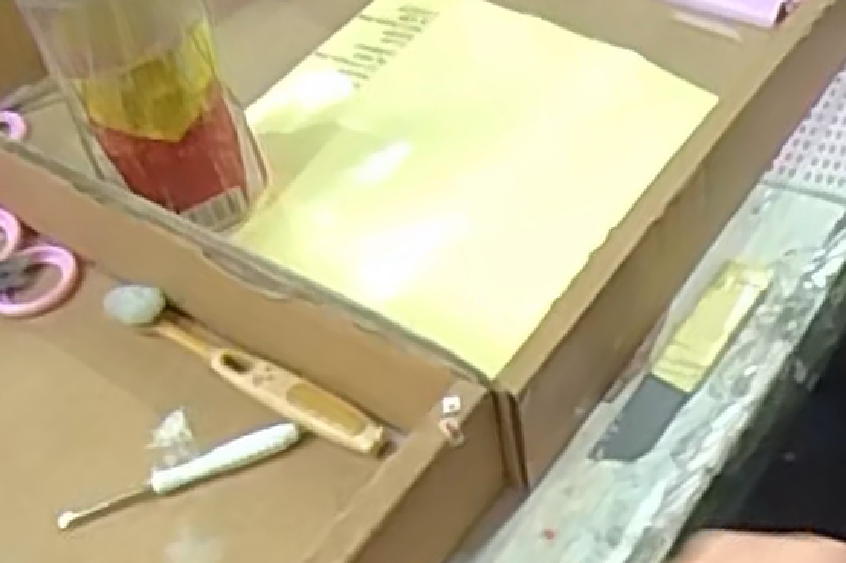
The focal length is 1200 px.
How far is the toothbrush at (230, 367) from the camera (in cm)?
45.7
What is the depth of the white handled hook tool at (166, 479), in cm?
42.7
